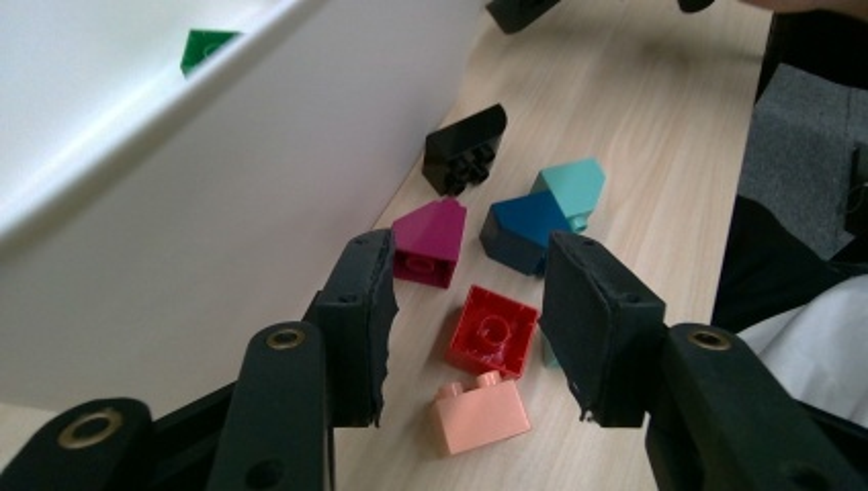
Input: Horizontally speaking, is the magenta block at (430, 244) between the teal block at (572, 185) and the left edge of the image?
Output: yes
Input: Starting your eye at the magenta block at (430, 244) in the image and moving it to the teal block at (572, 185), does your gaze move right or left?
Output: right
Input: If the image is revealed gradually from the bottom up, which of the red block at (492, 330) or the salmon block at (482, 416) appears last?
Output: the red block
